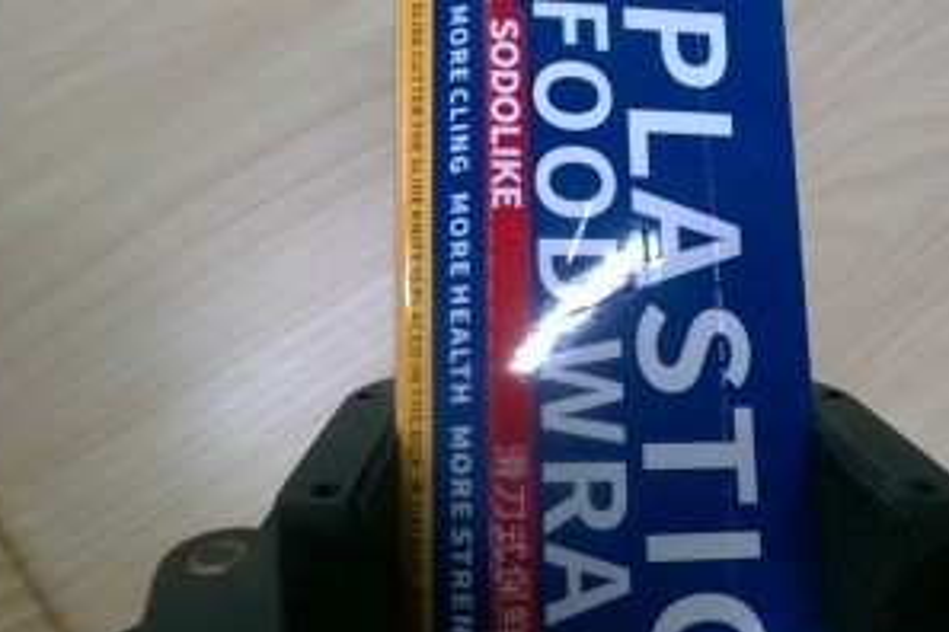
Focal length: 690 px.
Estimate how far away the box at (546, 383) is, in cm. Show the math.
Physical size ≈ 5.2 cm
Edge pixels: (397, 383), (810, 383)
Apparent size = 810 - 397 = 413 px
Distance = focal length × physical size / apparent size = 690 × 5.2 / 413 = 8.7 cm
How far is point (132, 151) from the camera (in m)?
0.215
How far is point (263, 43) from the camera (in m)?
0.224
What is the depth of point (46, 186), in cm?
21.0
